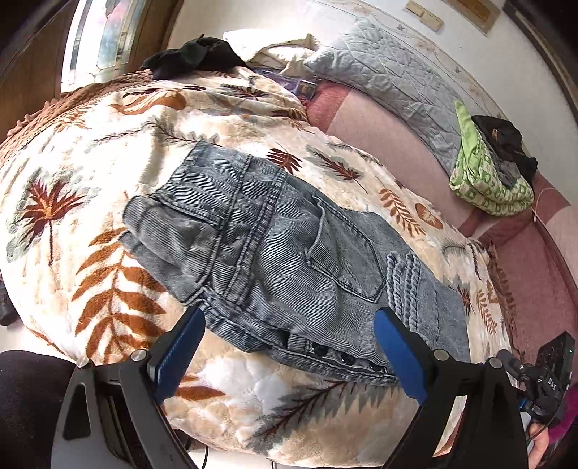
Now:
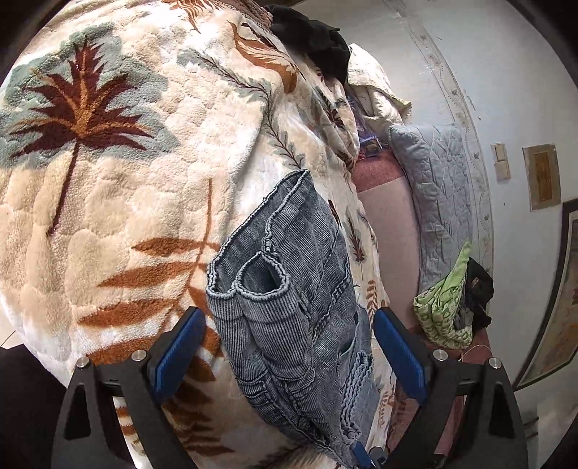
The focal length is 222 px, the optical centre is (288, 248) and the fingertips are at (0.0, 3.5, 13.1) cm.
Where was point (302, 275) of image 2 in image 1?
[201, 199]
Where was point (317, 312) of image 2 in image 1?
[242, 221]
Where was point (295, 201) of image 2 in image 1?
[188, 162]
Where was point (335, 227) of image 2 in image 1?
[243, 156]
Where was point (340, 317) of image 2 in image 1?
[285, 217]
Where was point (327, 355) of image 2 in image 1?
[279, 255]
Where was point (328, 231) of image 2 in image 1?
[233, 162]
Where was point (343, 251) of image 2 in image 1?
[271, 169]
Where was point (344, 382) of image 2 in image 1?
[374, 289]
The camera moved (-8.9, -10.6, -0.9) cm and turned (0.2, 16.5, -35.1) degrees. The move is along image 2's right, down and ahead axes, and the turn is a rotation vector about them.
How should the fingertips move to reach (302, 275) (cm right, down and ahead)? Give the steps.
Match in image 1: (201, 199)
Lens distortion: small
Without the rotation = (201, 199) rotated by (-0.2, -16.5, 35.1) degrees = (174, 125)
Disparity in y = 125 - 275 = -150 px
Pixels from centre = 125 - 248 = -123 px
Depth = (focal length × move down - pixels from centre × move ahead) / disparity = (222 × (-10.6) - (-123) × (-0.9)) / (-150) = (-2353.2 - 110.7) / (-150) = -2463.9 / (-150) = 16.4 cm
Right of the camera = (x - centre x) × depth / focal length = (302 - 288) × 16.4 / 222 = 1.0 cm
Down from the camera = (y - centre y) × depth / focal length = (275 - 248) × 16.4 / 222 = 2.0 cm
From the fingertips = (right, down, depth) - fingertips = (1.0, 2.0, 16.4) - (0.0, 3.5, 13.1) = (1.0, -1.5, 3.3) cm
Between the fingers? no
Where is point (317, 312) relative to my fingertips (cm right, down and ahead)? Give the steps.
Match in image 1: (242, 221)
Lens distortion: small
Without the rotation = (242, 221) rotated by (-0.2, -16.5, 35.1) degrees = (201, 176)
Disparity in y = 176 - 312 = -136 px
Pixels from centre = 176 - 248 = -72 px
Depth = (focal length × move down - pixels from centre × move ahead) / disparity = (222 × (-10.6) - (-72) × (-0.9)) / (-136) = (-2353.2 - 64.8) / (-136) = -2418 / (-136) = 17.8 cm
Right of the camera ≈ 2.4 cm
Down from the camera ≈ 5.3 cm
From the fingertips = (right, down, depth) - fingertips = (2.4, 5.3, 17.8) - (0.0, 3.5, 13.1) = (2.4, 1.8, 4.7) cm
Between the fingers? no
